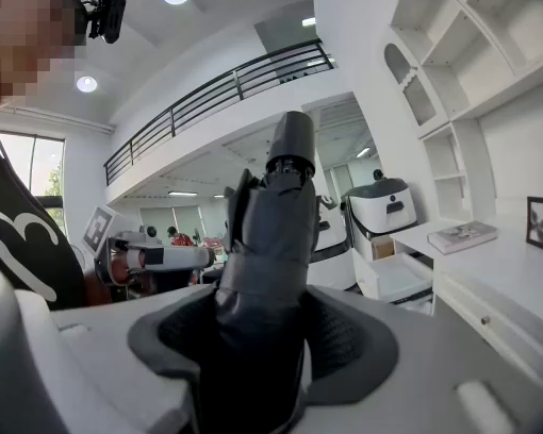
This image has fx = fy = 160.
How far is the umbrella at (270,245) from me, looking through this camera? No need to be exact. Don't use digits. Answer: ninety-four millimetres
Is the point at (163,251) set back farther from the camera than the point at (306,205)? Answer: yes
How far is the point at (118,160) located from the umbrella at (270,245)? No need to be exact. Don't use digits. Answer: five thousand four hundred six millimetres
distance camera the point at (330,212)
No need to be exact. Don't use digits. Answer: one thousand two hundred ninety-eight millimetres
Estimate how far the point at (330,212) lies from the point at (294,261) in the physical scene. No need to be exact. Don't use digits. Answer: one thousand two hundred ninety-four millimetres
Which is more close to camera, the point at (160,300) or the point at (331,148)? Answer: the point at (160,300)
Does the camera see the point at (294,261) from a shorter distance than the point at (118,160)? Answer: yes
